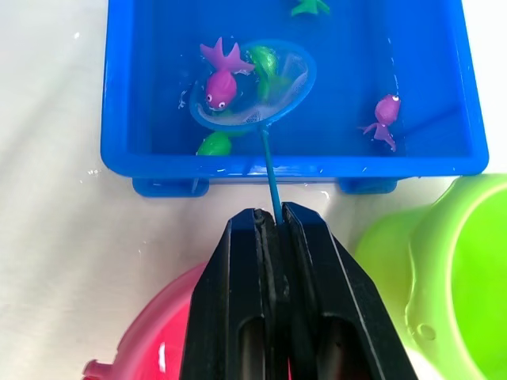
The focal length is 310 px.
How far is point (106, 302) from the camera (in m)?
0.19
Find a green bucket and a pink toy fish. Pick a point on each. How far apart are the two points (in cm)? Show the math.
Green bucket: at (433, 259), depth ≈ 13.7 cm
Pink toy fish: at (388, 107), depth ≈ 21.3 cm
Difference in the image plane ≈ 8.9 cm
Depth difference = 21.3 - 13.7 = 7.6 cm
Straight-line distance = √(difference in the image plane² + depth difference²) = √(8.9² + 7.6²) = 11.7 cm
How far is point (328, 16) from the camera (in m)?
0.23
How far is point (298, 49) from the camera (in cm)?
18.7
